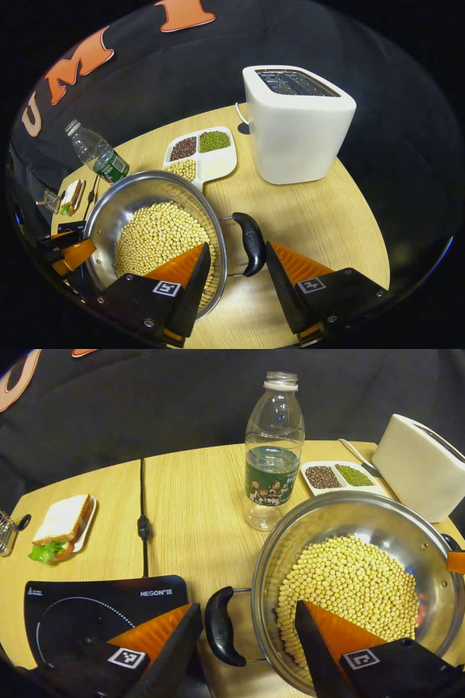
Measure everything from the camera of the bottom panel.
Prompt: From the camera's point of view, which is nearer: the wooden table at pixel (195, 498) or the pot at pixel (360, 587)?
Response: the pot

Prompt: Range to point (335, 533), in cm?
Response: roughly 25.2 centimeters

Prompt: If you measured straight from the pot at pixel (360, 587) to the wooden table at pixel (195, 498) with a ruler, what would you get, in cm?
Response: roughly 30.5 centimeters

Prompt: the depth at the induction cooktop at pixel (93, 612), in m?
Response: roughly 0.164 meters

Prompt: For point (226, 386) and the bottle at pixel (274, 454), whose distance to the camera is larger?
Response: point (226, 386)

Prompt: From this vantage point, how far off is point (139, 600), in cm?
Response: roughly 18.0 centimeters

